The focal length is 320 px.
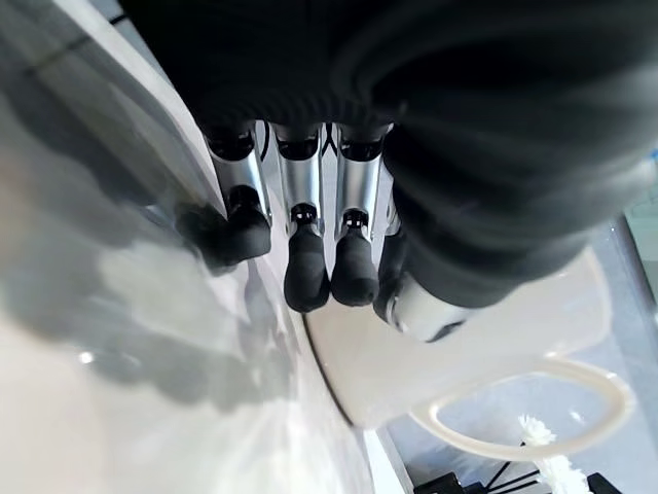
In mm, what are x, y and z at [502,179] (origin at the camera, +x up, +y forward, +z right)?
(16, 57, 30)

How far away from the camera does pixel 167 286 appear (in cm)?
9.6

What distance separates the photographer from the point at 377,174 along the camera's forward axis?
13.1cm

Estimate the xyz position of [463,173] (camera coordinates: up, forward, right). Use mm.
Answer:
(18, 61, 25)

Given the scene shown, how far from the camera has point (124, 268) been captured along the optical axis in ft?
0.275

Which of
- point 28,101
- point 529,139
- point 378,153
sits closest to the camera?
point 529,139

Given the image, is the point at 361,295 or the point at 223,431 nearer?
the point at 223,431

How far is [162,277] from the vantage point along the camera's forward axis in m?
0.096

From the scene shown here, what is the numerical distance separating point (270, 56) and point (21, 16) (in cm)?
8.0

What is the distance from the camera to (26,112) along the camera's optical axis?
7.2cm

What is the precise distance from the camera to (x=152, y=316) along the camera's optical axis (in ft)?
0.278

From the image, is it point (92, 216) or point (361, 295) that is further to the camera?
point (361, 295)

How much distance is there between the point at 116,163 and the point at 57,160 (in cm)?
2.3

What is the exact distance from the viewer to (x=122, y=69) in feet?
0.410

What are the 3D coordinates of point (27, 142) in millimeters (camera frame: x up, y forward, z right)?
(28, 70, -67)

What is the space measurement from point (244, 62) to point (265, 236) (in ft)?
0.232

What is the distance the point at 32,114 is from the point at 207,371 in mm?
77

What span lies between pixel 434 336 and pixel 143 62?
179 millimetres

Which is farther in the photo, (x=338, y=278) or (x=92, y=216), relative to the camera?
(x=338, y=278)

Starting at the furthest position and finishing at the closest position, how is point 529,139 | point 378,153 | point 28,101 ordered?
point 378,153 > point 28,101 > point 529,139

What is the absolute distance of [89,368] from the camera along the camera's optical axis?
0.206 feet

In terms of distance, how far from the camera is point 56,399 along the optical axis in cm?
5.5
